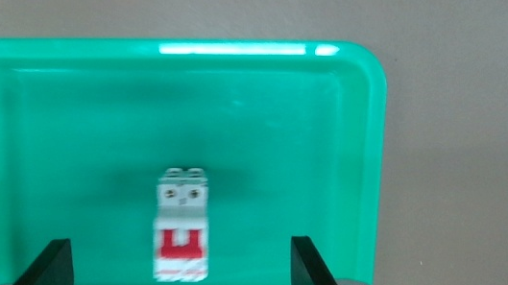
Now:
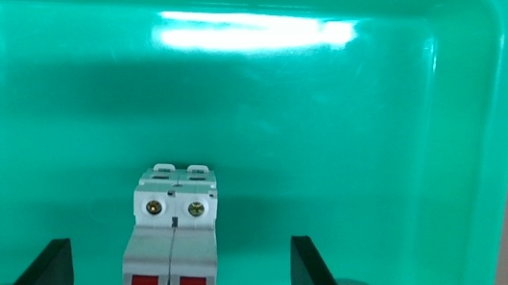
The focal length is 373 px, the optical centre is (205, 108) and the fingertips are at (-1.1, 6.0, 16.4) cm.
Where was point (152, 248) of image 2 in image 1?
[169, 215]
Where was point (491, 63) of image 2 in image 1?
[367, 102]
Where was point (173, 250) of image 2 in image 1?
[182, 216]
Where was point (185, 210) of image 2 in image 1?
[188, 194]
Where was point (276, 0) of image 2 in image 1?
[242, 67]
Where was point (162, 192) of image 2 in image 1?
[174, 184]
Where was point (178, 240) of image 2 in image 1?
[184, 210]
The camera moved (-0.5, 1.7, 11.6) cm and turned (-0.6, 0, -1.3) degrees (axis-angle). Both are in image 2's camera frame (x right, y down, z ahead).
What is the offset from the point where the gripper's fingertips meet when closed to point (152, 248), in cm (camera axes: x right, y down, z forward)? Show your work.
Same point in image 1: (169, 215)
Lens distortion: small
Without the rotation = (169, 215) rotated by (0.6, 0, 1.3) degrees = (167, 210)
Parallax in y = 210 − 248 = -38 px
Pixels from centre = 210 − 108 = 102 px
Depth = (focal length × move down − pixels from centre × move ahead) ÷ parallax = (373 × 1.7 − 102 × 11.6) ÷ (-38) = (634.1 − 1183.2) ÷ (-38) = -549.1 ÷ (-38) = 14.5 cm
Right of the camera = (x − centre x) × depth ÷ focal length = (152 − 205) × 14.5 ÷ 373 = -2.1 cm
Down from the camera = (y − centre y) × depth ÷ focal length = (248 − 108) × 14.5 ÷ 373 = 5.4 cm
From the fingertips = (right, down, depth) − fingertips = (-2.1, 5.4, 14.5) − (-1.1, 6.0, 16.4) = (-1.0, -0.6, -1.9) cm
Between the fingers? yes
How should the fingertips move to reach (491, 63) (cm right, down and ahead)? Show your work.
Same point in image 1: (367, 102)
Lens distortion: small
Without the rotation = (367, 102) rotated by (0.6, 0, 1.3) degrees = (367, 102)
Parallax in x = 367 − 491 = -124 px
Pixels from centre = 367 − 205 = 162 px
Depth = (focal length × move right − pixels from centre × move ahead) ÷ parallax = (373 × (-0.5) − 162 × 11.6) ÷ (-124) = (-186.5 − 1879.2) ÷ (-124) = -2065.7 ÷ (-124) = 16.7 cm
Right of the camera ≈ 13.0 cm
Down from the camera ≈ -2.1 cm
From the fingertips = (right, down, depth) − fingertips = (13.0, -2.1, 16.7) − (-1.1, 6.0, 16.4) = (14.1, -8.1, 0.3) cm
Between the fingers? no
